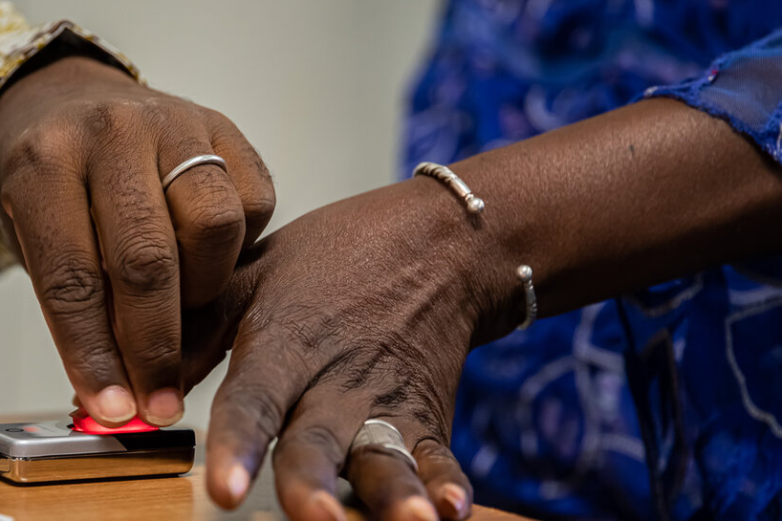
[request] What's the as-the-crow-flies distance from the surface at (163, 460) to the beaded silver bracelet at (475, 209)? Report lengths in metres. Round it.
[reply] ~0.13 metres
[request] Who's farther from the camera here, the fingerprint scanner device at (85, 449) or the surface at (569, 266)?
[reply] It's the surface at (569, 266).
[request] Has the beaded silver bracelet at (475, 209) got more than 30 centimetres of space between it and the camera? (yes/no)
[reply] yes
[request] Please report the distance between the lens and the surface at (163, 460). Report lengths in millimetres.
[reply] Approximately 392 millimetres.
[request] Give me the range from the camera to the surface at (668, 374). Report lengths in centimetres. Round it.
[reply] It's about 50 centimetres away.
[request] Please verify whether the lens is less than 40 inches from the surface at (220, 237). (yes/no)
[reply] yes
